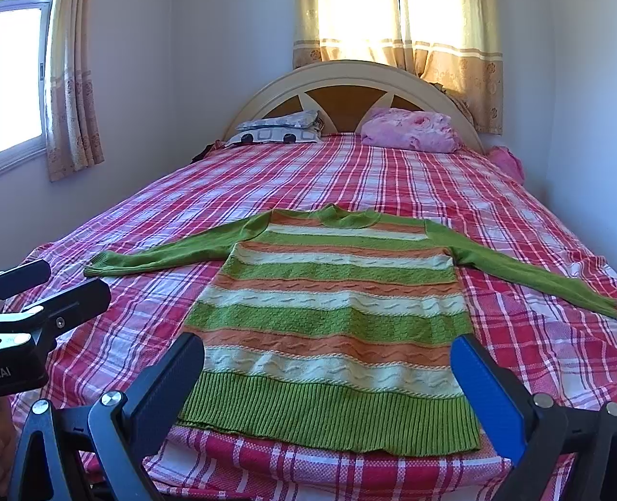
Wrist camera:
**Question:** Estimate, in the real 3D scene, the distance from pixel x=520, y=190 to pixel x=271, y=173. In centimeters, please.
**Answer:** The distance is about 101.5 cm.

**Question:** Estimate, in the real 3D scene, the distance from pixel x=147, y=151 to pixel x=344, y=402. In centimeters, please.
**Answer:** The distance is about 225.6 cm.

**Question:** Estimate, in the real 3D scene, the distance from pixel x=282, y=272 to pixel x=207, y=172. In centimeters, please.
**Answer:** The distance is about 91.6 cm.

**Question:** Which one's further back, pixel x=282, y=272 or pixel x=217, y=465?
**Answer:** The farther one is pixel x=282, y=272.

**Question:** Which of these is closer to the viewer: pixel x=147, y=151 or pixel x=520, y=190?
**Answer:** Going with pixel x=520, y=190.

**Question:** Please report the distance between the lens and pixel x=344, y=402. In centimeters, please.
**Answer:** 29.0 cm or so.

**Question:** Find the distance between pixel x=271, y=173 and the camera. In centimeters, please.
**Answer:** Its depth is about 115.5 cm.

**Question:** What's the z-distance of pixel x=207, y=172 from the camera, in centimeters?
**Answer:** Around 123.1 cm.

